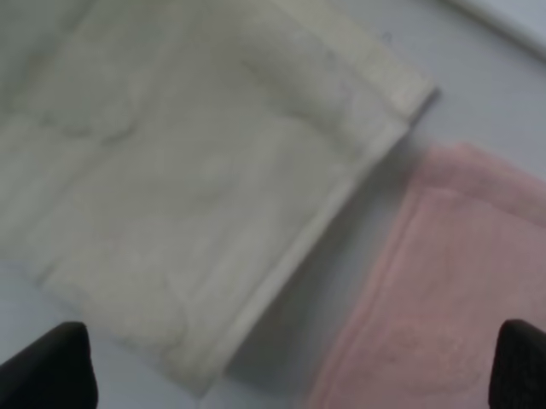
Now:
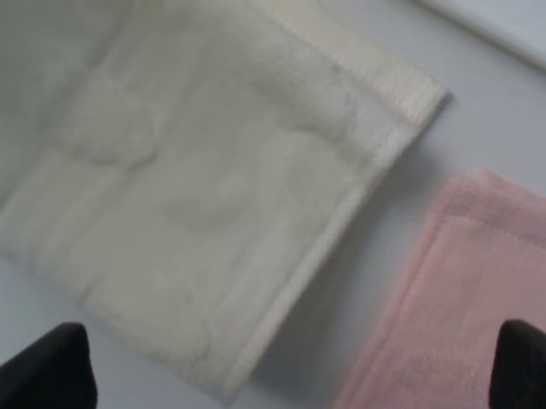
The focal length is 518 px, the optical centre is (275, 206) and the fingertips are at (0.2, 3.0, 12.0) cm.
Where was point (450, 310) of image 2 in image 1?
[432, 283]
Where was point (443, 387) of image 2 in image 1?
[427, 361]
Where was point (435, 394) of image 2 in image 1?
[419, 368]
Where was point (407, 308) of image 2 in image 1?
[389, 282]
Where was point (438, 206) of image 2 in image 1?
[418, 179]
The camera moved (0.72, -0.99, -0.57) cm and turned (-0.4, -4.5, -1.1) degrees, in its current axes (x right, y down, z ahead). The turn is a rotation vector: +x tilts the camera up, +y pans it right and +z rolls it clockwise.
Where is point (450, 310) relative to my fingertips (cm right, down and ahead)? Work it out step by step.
Same point in image 1: (432, 283)
Lens distortion: small
Corrected for the turn = (432, 283) rotated by (0.4, 4.5, 1.1) degrees = (476, 285)
Disparity in x = 476 − 450 = 26 px
Pixels from centre = 476 − 275 = 201 px
Depth = (focal length × move right − pixels from centre × move ahead) / disparity = (518 × 0.72 − 201 × (-0.57)) / 26 = (372.96 − (-114.57)) / 26 = 487.53 / 26 = 18.8 cm
Right of the camera = (x − centre x) × depth / focal length = (450 − 275) × 18.8 / 518 = 6.4 cm
Down from the camera = (y − centre y) × depth / focal length = (310 − 206) × 18.8 / 518 = 3.8 cm
From the fingertips = (right, down, depth) − fingertips = (6.4, 3.8, 18.8) − (0.2, 3.0, 12.0) = (6.2, 0.8, 6.8) cm
Between the fingers? no
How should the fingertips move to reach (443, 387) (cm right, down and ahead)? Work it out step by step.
Same point in image 1: (427, 361)
Lens distortion: small
Corrected for the turn = (427, 361) rotated by (0.4, 4.5, 1.1) degrees = (469, 364)
Disparity in x = 469 − 443 = 26 px
Pixels from centre = 469 − 275 = 194 px
Depth = (focal length × move right − pixels from centre × move ahead) / disparity = (518 × 0.72 − 194 × (-0.57)) / 26 = (372.96 − (-110.58)) / 26 = 483.54 / 26 = 18.6 cm
Right of the camera ≈ 5.9 cm
Down from the camera ≈ 6.4 cm
From the fingertips = (right, down, depth) − fingertips = (5.9, 6.4, 18.6) − (0.2, 3.0, 12.0) = (5.7, 3.4, 6.6) cm
Between the fingers? no
